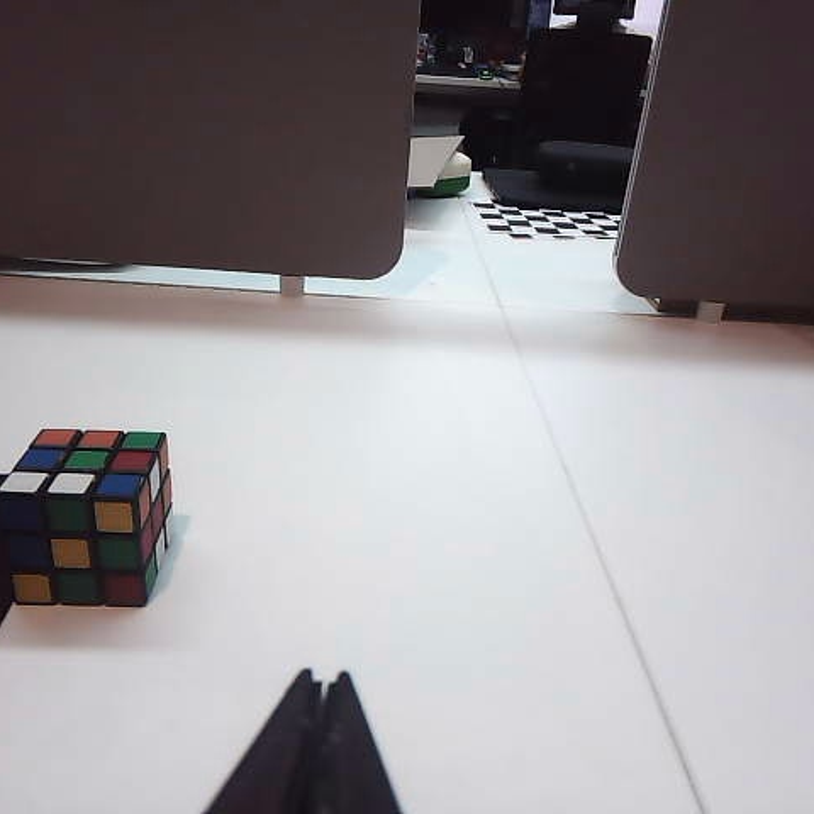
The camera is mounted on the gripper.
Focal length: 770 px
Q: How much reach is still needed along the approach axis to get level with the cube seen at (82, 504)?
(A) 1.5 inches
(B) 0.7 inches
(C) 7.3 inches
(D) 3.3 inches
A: C
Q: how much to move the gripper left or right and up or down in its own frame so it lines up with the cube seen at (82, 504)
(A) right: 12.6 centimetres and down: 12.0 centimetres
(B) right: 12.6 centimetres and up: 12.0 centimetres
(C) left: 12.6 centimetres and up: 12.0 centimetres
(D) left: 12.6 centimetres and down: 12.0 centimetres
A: D
